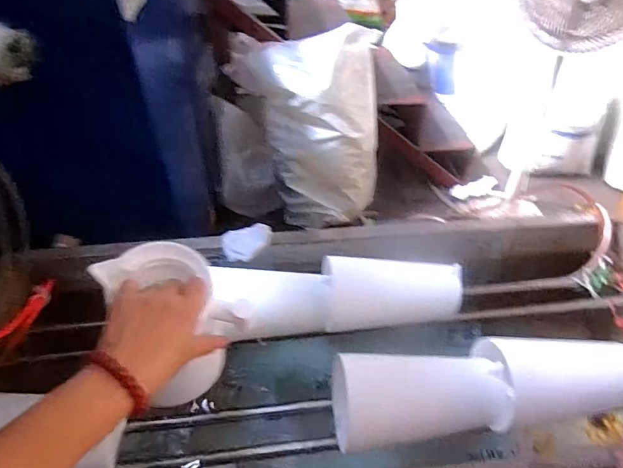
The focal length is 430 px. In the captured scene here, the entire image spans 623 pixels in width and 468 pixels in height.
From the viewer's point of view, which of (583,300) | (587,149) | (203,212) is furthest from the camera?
(587,149)

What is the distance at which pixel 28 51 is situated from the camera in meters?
0.668

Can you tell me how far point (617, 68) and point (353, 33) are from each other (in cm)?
117.3

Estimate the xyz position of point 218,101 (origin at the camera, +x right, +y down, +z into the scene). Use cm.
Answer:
(-27.1, -38.8, 129.1)

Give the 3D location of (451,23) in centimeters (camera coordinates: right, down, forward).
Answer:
(63.0, -94.2, 189.1)

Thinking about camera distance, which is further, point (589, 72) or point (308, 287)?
point (589, 72)

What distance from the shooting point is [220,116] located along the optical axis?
1303 mm

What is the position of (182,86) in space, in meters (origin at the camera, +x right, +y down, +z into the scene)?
(-0.322, -0.371, 1.118)

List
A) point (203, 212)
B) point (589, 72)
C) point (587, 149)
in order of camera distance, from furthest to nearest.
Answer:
point (587, 149) → point (589, 72) → point (203, 212)

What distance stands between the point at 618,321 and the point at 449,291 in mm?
352

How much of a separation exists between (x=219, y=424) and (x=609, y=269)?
83.4 centimetres

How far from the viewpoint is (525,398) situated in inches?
28.59

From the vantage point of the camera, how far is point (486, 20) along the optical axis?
182.5 cm

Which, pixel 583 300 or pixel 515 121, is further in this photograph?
pixel 515 121

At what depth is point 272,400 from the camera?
703 mm

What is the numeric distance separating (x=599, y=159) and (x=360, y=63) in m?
1.289

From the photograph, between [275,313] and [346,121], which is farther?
[346,121]

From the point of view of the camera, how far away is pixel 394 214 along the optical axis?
173.7 centimetres

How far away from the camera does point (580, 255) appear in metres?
0.851

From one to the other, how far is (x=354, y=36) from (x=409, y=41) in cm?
89.9

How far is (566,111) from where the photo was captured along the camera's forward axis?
5.646 ft

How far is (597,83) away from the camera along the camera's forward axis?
1.667 m

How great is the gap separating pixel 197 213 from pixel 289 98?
40.6 centimetres
